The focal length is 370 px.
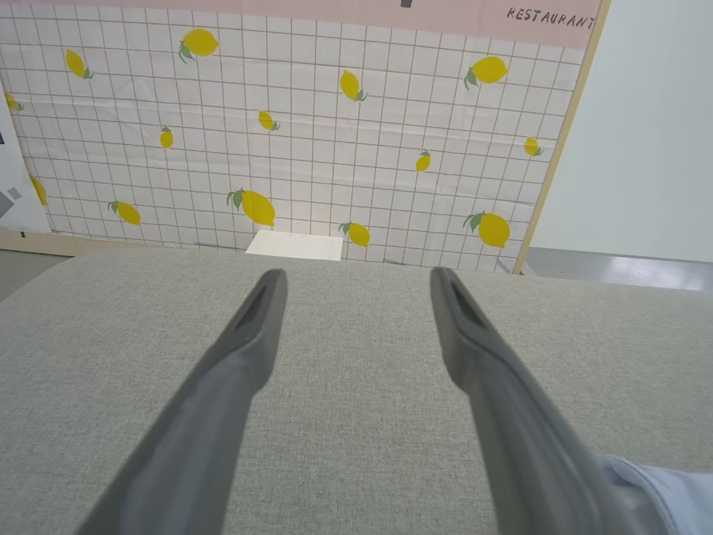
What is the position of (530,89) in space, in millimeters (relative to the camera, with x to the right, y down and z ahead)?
(367, -375, 750)

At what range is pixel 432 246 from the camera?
0.95 meters

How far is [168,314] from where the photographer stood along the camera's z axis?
11.97 inches

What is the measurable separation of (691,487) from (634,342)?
0.14 metres

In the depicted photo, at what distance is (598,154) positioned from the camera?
970 mm

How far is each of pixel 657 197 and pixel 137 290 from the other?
129.8 cm

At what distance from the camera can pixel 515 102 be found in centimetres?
76.3

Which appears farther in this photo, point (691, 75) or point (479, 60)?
point (691, 75)

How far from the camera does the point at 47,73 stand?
29.02 inches

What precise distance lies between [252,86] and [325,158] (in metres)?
0.22

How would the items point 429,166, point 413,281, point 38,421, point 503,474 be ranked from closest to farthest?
1. point 503,474
2. point 38,421
3. point 413,281
4. point 429,166

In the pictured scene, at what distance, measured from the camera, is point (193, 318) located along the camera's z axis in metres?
0.30

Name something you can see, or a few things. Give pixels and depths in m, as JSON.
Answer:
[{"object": "lemon-patterned tiled panel", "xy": [315, 134], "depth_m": 0.802}]

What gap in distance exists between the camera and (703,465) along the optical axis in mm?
221

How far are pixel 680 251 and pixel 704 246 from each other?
7.1 centimetres

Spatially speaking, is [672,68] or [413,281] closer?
[413,281]

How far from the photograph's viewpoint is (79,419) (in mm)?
214

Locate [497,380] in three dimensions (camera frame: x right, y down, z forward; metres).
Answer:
(0.027, 0.022, 0.071)
